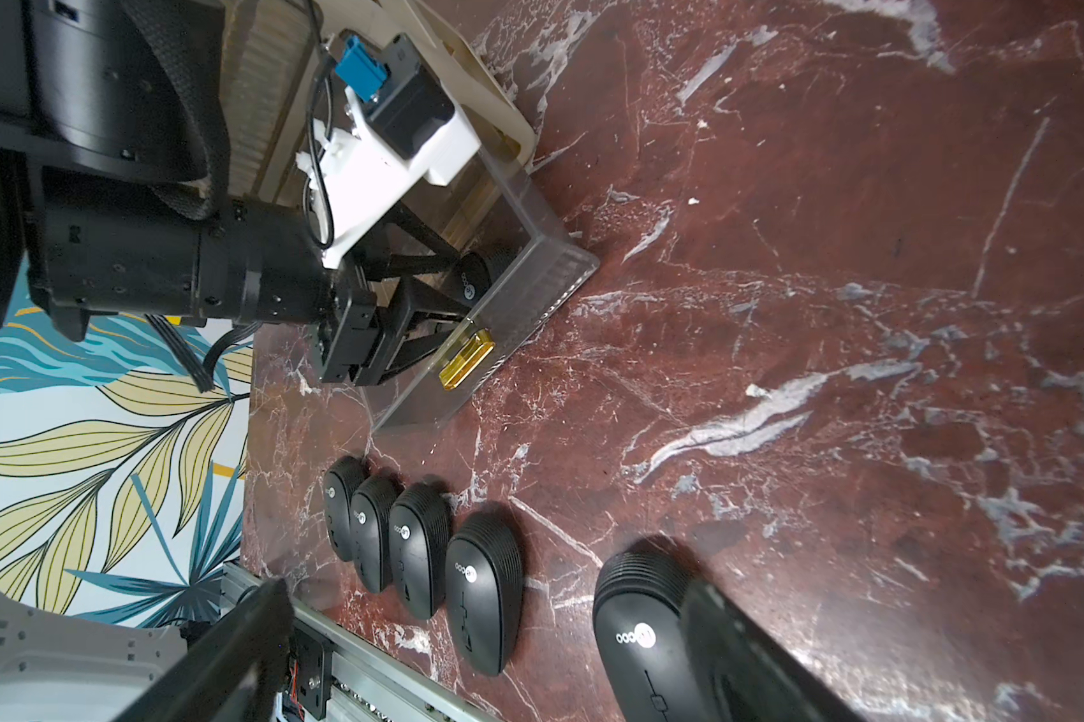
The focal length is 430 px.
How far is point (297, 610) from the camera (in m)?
0.529
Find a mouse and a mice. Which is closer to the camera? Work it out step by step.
Mouse: at (482, 550), depth ~ 28.5 cm
Mice: at (375, 495), depth ~ 38.9 cm
Compare the depths: 28.5 < 38.9
Closer to the camera: mouse
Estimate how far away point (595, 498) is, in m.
0.262
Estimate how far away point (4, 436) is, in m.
0.590
